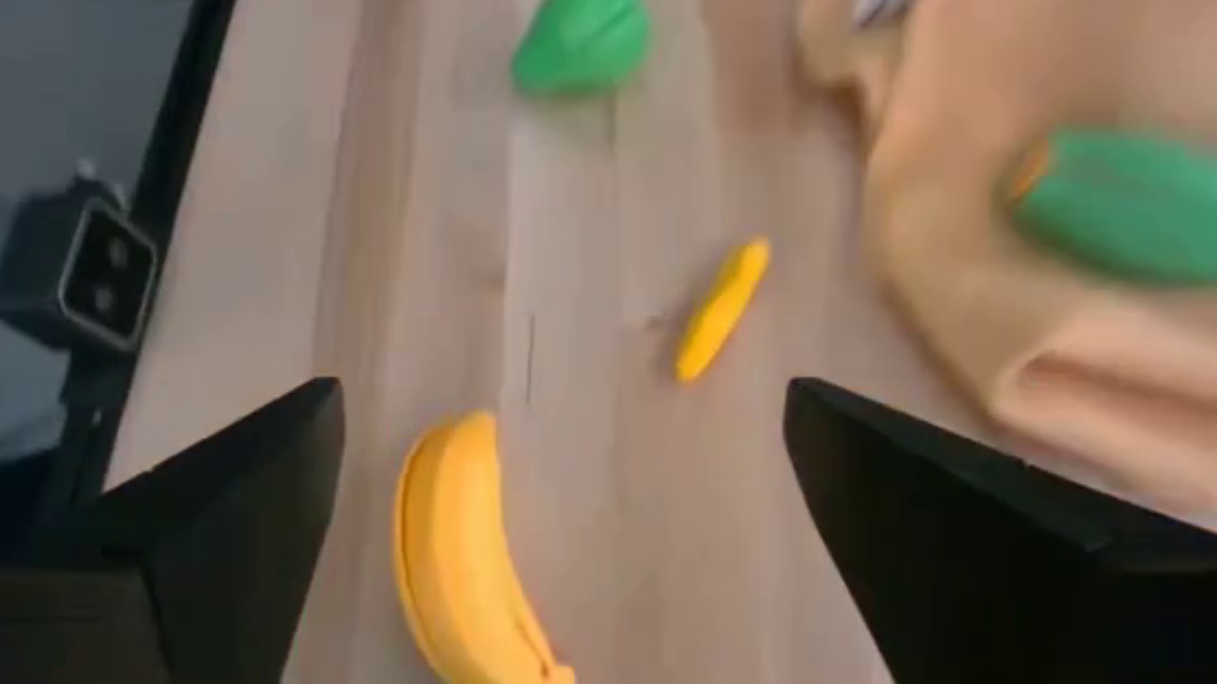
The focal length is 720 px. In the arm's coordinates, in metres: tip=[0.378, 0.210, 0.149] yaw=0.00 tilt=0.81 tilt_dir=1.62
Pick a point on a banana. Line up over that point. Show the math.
Banana: at (465, 579)
Going straight down, the gripper lands at: (568, 534)
Gap right in the picture: about -0.032 m
Gap up in the picture: about -0.017 m
Picture right, in the arm's axes = (cos(yaw), sin(yaw)) = (cos(0.00), sin(0.00)) = (1.000, 0.000)
Picture up, in the arm's axes = (-sin(yaw), cos(yaw)) = (0.000, 1.000)
Move = gap right * picture right + gap up * picture up = -0.032 * (1.000, 0.000) + (-0.017) * (0.000, 1.000) = (-0.032, -0.017) m
Target = tip + move = (0.378, 0.210) + (-0.032, -0.017) = (0.346, 0.193) m
Length of the move = sqrt((-0.032)^2 + (-0.017)^2) = 0.036 m
Lined up to begin with (within 0.02 m)? 0.036 >= 0.02, so no
